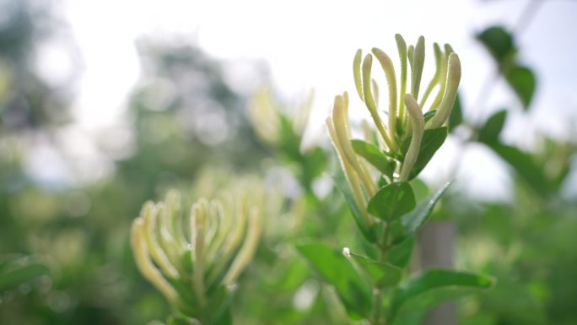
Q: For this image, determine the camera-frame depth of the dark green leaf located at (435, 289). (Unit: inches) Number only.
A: 13.4
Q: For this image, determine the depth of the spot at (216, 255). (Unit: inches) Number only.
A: 14.3
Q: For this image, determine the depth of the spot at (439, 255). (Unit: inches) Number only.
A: 16.5
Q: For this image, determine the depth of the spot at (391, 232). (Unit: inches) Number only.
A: 12.7
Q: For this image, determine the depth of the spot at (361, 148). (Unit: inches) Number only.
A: 12.0
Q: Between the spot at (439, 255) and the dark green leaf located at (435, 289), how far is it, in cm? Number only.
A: 8.1
